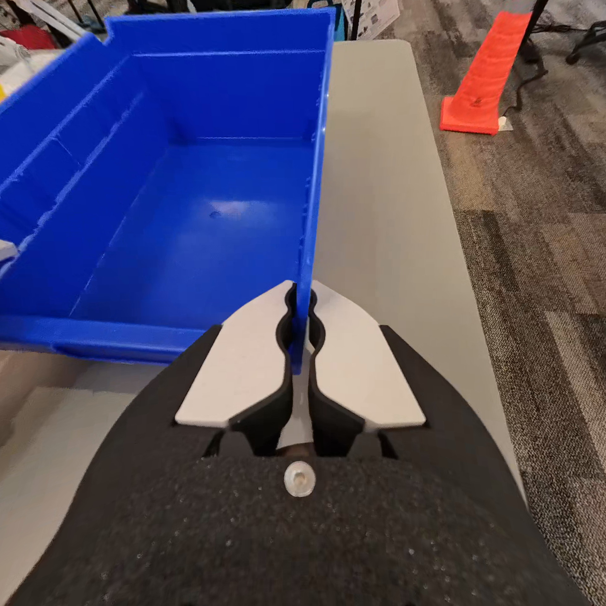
[request] Which would the camera see as farther away: the orange cone at (482, 75) or the surface at (302, 323)?
[reply] the orange cone at (482, 75)
[request] Of the surface at (557, 389) and the surface at (363, 92), is the latter farther from the camera?
[reply] no
[request] Quick one: the surface at (29, 60) nearer the lens than the surface at (549, 46)?
[reply] yes
[request] Can you tell how far the surface at (487, 572) is from the camera? Report lengths in inches.
[reply] 1.5 inches
[request] So how far is the surface at (363, 92) from the surface at (549, 46)? Report lengths in inches.
[reply] 107.4 inches
[request] So how far away from us is the surface at (326, 86) in this picture? Report lengths in inches.
[reply] 6.6 inches
[request] From the surface at (487, 572), how far is the orange cone at (482, 75)? Report lengths in inches.
[reply] 73.6 inches
